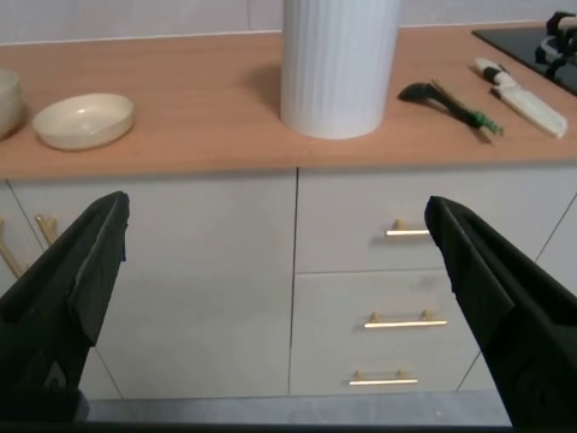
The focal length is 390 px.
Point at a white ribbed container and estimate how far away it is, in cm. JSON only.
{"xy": [339, 30], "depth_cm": 38.0}
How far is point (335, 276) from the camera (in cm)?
57.9
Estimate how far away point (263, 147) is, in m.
0.437
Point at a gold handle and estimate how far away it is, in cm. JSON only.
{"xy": [427, 320], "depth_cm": 64.2}
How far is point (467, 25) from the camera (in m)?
0.817
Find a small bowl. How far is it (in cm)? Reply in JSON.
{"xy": [79, 113], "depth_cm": 52.3}
